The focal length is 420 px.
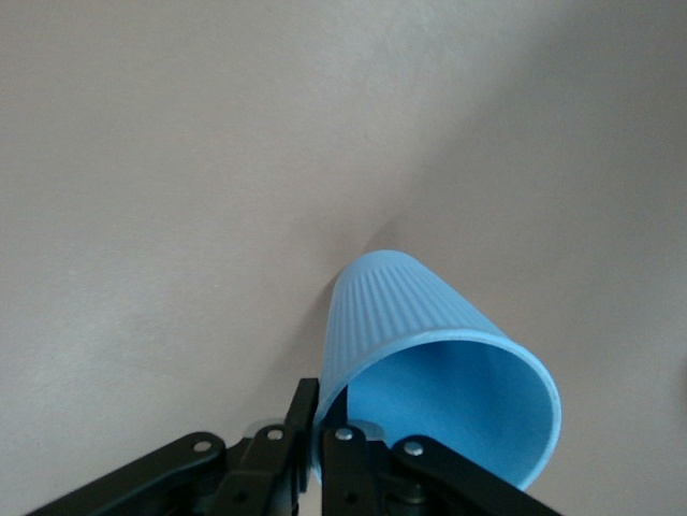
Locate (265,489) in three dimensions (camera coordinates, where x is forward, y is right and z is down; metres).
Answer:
(0.089, -0.018, 0.049)

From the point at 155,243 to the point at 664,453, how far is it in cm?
36.9

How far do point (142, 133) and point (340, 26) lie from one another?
0.123 metres

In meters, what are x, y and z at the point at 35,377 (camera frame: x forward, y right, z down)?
(0.241, -0.182, 0.067)

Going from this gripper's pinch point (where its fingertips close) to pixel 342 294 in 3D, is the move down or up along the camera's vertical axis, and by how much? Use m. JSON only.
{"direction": "up", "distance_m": 0.047}

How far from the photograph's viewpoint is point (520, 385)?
0.156 meters

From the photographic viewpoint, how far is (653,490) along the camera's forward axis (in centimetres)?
29.7

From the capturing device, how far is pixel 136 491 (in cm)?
9.5

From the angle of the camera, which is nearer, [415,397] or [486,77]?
[415,397]

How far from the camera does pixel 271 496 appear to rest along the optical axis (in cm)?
8.8

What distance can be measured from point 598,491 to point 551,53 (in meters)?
0.295

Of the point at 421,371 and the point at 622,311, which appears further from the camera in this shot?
the point at 622,311

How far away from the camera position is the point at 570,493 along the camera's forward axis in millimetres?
290

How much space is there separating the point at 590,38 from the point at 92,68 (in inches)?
10.97

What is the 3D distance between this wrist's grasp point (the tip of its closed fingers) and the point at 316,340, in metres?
0.091

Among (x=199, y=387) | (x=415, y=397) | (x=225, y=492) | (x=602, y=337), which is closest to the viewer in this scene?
(x=225, y=492)

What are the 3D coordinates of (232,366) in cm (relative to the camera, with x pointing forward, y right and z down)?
(25.1, -6.9, 6.2)

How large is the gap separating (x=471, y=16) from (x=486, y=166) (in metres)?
0.083

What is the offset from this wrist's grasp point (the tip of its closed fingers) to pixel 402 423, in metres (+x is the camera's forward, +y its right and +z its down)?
(0.020, 0.035, 0.009)

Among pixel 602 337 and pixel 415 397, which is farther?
pixel 602 337

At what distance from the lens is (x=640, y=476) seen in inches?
11.57

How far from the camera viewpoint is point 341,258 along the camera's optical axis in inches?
9.71

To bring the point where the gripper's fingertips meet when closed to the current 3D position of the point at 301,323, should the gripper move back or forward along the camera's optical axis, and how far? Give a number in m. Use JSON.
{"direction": "forward", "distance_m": 0.086}

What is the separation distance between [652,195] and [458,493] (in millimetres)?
254

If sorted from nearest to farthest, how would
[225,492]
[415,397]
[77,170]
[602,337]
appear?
[225,492], [415,397], [77,170], [602,337]

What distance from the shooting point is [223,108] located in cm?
22.7

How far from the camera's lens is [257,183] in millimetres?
235
